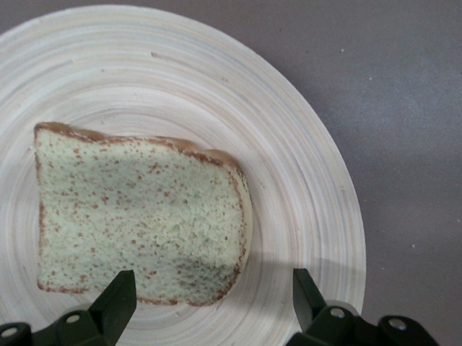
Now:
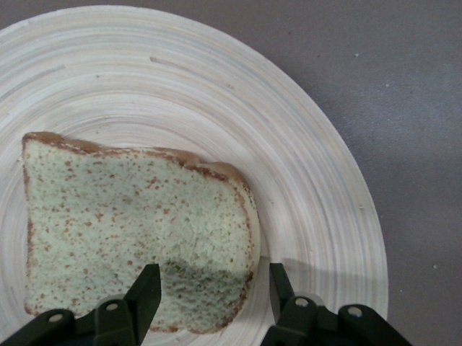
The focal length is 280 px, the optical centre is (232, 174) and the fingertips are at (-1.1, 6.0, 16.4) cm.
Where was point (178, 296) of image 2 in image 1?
[177, 272]
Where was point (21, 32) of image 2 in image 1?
[32, 29]
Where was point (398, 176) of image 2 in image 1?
[380, 163]
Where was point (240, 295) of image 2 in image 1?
[234, 270]
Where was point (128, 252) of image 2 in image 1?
[132, 232]
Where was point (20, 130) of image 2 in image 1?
[31, 120]
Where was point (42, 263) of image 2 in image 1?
[53, 243]
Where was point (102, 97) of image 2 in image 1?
[107, 90]
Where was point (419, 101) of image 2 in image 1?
[399, 93]
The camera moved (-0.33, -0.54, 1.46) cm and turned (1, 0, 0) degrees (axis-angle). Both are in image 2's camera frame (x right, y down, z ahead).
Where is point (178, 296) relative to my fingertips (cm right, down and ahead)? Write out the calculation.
Same point in image 1: (177, 272)
Lens distortion: small
Without the rotation = (177, 272) rotated by (-1, 0, 0) degrees = (177, 278)
Parallax in y = 278 - 296 = -18 px
Pixels from centre = 278 - 174 = 104 px
Depth = (focal length × move down - pixels from centre × move ahead) / parallax = (280 × (-0.54) - 104 × 1.46) / (-18) = (-151.2 - 151.84) / (-18) = -303.04 / (-18) = 16.8 cm
Right of the camera = (x - centre x) × depth / focal length = (178 - 232) × 16.8 / 280 = -3.2 cm
Down from the camera = (y - centre y) × depth / focal length = (296 - 174) × 16.8 / 280 = 7.3 cm
From the fingertips = (right, down, depth) - fingertips = (-3.2, 7.3, 16.8) - (-1.1, 6.0, 16.4) = (-2.1, 1.3, 0.4) cm
Is that point where the fingertips would close? maybe
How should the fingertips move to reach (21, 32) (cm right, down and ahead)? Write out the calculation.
Same point in image 1: (32, 29)
Lens distortion: small
Without the rotation = (32, 29) rotated by (-1, 0, 0) degrees = (34, 35)
Parallax in x = 34 - 21 = 13 px
Pixels from centre = 34 - 232 = -198 px
Depth = (focal length × move right - pixels from centre × move ahead) / parallax = (280 × (-0.33) - (-198) × 1.46) / 13 = (-92.4 - (-289.08)) / 13 = 196.68 / 13 = 15.1 cm
Right of the camera ≈ -11.5 cm
Down from the camera ≈ -7.7 cm
From the fingertips = (right, down, depth) - fingertips = (-11.5, -7.7, 15.1) - (-1.1, 6.0, 16.4) = (-10.4, -13.7, -1.3) cm
Is that point where the fingertips would close? no
